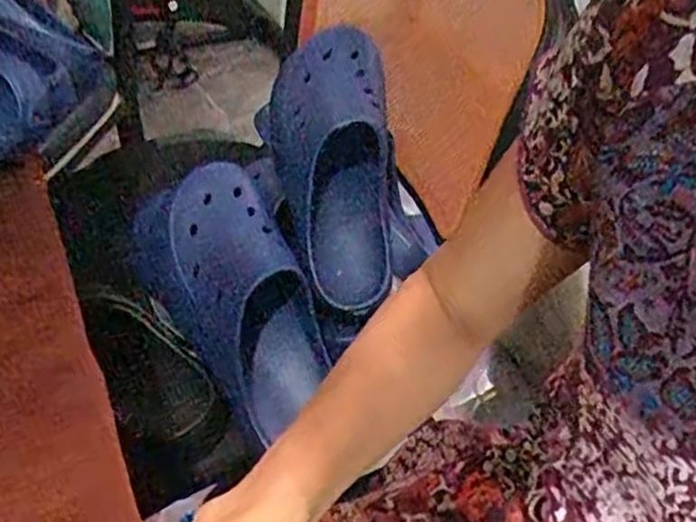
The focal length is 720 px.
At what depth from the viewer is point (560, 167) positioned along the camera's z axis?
335 millimetres

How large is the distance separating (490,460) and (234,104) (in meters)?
1.50

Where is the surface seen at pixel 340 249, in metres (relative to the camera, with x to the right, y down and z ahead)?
(-0.008, -0.011, 0.734)

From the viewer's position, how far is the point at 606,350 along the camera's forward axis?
306 mm

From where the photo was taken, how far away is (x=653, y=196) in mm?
271

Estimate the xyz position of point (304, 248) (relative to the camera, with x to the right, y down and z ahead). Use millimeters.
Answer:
(-43, -12, 717)

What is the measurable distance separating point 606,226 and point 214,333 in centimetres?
46.0

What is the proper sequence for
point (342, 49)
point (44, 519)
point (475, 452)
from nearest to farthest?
point (475, 452) < point (44, 519) < point (342, 49)

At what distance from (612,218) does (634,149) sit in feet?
0.10

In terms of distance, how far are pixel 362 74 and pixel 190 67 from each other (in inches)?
45.54

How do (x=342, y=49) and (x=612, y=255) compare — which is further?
(x=342, y=49)

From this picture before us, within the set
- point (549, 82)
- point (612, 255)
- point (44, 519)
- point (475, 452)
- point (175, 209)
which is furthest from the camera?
point (175, 209)

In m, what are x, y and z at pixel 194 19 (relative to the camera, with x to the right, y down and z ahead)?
(-0.404, -0.638, 1.906)

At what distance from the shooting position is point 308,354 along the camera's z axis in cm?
70.3

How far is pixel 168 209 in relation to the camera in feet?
2.22

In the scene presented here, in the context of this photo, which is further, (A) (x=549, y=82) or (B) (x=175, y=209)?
(B) (x=175, y=209)

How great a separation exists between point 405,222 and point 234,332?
0.707 ft

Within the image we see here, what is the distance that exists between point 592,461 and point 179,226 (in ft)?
1.48

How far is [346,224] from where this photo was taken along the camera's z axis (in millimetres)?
731

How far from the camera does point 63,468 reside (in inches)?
24.29

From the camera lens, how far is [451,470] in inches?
19.57

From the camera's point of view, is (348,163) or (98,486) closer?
(98,486)

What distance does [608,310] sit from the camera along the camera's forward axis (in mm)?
301
